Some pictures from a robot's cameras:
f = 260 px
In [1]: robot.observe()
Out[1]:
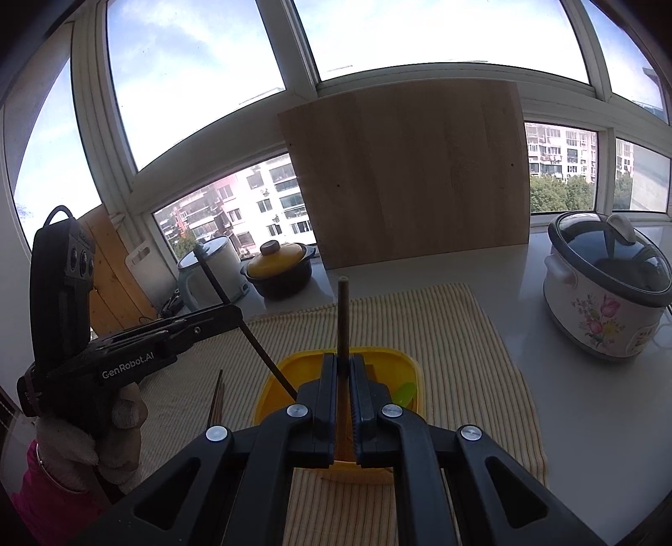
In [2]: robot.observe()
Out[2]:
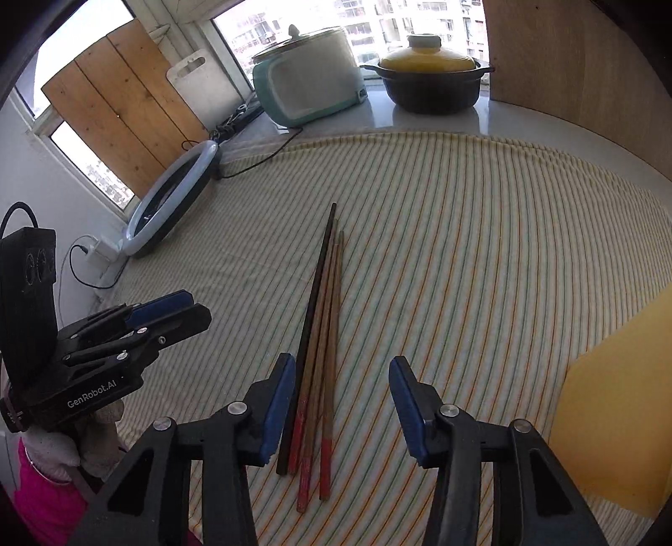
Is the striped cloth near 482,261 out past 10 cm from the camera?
yes
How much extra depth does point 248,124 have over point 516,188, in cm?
Around 26.2 cm, I think.
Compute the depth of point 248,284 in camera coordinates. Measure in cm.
Depth: 23.4 cm.
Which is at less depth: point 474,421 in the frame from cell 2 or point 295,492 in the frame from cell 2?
Going with point 474,421 in the frame from cell 2.
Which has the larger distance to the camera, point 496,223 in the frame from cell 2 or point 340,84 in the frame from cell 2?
Point 340,84 in the frame from cell 2 is deeper.
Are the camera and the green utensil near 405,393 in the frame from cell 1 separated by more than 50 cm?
no
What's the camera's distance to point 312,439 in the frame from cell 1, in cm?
It's roughly 6.9 cm from the lens.
